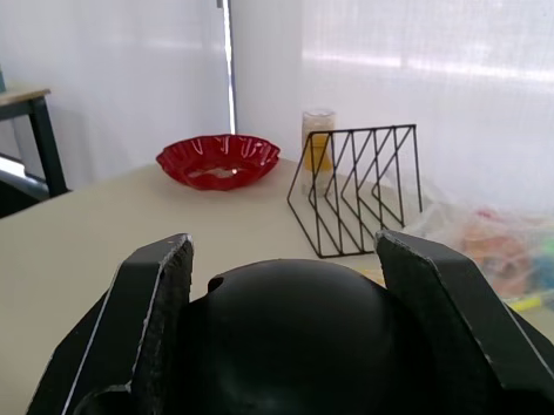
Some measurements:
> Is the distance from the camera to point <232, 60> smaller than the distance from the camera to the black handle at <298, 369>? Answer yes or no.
no
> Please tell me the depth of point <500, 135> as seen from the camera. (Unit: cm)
roughly 76.1 centimeters
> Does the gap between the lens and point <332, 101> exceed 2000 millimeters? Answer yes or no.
no
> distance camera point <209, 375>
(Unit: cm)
roughly 6.9 centimeters
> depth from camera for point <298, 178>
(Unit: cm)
roughly 89.1 centimeters
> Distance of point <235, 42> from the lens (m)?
roughly 1.052 meters
